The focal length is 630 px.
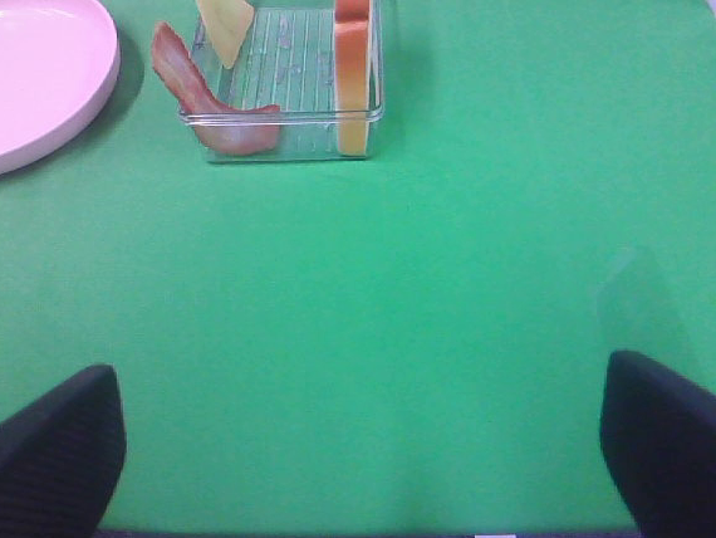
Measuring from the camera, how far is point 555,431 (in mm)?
332

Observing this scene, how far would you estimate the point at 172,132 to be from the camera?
0.453 meters

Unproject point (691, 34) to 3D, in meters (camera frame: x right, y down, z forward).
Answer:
(0.261, -0.184, 0.490)

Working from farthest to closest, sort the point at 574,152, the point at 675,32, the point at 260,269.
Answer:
1. the point at 675,32
2. the point at 574,152
3. the point at 260,269

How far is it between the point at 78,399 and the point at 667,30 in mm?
529

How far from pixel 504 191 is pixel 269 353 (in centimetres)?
18.6

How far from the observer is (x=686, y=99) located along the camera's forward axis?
454mm

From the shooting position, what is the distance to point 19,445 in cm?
8.8

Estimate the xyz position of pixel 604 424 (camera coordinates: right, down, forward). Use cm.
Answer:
(4.7, 2.9, 12.2)

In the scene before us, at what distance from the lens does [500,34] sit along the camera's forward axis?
498 millimetres

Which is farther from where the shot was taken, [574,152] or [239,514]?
[574,152]

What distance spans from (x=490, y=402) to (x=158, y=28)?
295 millimetres

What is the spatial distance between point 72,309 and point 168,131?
0.149m

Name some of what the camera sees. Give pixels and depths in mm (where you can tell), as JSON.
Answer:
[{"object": "pink plate", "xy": [29, 73], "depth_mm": 474}, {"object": "clear tray", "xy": [287, 136]}, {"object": "bacon strip", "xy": [194, 86], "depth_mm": 394}, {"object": "bread slice", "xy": [353, 54], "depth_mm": 360}, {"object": "cheese slice", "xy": [220, 11], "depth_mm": 464}]

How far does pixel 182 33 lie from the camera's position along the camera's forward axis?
1.679ft

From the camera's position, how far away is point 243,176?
430mm

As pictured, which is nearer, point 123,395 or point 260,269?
point 123,395

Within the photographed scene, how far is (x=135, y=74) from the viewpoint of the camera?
1.599 feet
